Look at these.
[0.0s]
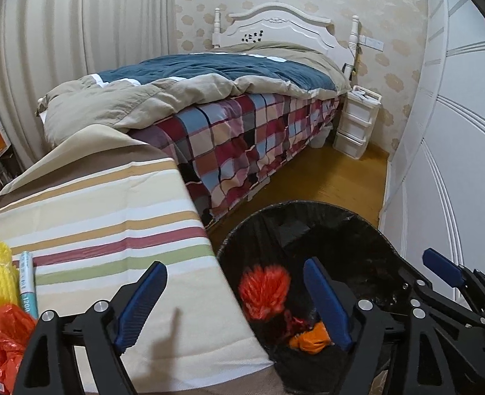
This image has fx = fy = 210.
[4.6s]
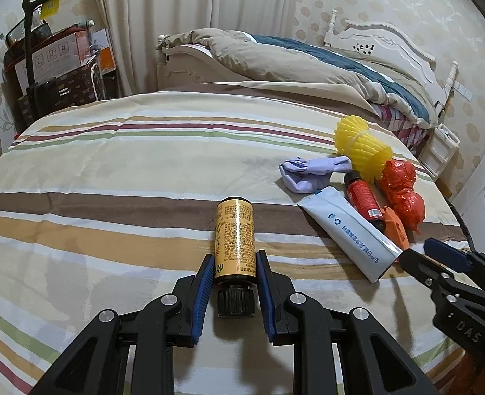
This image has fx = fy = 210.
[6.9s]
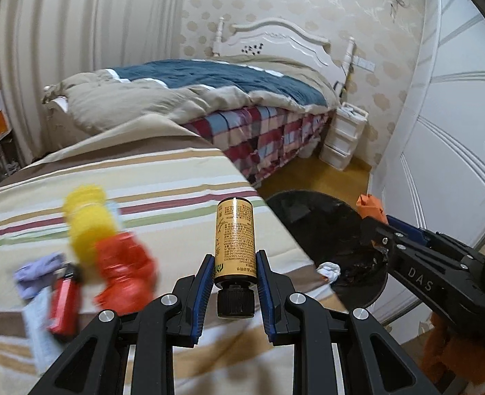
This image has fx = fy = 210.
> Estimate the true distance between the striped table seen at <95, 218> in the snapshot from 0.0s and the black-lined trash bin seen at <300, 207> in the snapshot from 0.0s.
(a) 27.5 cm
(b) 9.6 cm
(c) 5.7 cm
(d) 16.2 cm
(a)
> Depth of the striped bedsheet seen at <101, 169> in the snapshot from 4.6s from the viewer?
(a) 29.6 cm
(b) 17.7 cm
(b)
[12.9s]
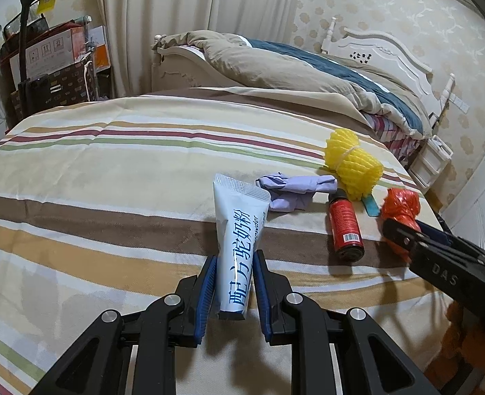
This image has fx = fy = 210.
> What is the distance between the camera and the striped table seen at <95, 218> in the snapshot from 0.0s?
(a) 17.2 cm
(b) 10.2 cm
(a)
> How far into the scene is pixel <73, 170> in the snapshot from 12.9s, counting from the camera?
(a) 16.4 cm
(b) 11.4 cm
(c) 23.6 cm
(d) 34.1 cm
(a)
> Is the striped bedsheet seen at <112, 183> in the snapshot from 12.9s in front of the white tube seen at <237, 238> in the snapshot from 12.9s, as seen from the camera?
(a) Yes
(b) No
(b)
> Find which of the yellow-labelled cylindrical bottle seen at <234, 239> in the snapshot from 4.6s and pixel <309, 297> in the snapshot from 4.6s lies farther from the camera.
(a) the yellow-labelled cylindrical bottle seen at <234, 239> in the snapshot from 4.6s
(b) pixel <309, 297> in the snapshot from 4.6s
(a)
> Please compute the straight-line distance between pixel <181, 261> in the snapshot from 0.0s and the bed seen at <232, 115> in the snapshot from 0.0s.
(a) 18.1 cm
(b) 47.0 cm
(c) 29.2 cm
(b)
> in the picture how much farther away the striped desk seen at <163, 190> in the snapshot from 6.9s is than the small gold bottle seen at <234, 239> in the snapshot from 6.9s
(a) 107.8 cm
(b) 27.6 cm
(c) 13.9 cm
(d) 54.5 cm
(c)
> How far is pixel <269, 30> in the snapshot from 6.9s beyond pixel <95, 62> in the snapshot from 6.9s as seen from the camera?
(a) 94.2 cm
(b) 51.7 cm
(b)
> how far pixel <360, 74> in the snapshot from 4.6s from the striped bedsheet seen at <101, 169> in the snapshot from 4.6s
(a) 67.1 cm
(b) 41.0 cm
(a)
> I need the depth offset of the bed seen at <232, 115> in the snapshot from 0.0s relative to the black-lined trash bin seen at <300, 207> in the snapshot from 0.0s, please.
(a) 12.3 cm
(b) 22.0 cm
(b)
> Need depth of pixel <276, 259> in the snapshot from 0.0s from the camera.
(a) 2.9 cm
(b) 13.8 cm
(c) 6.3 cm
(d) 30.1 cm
(d)
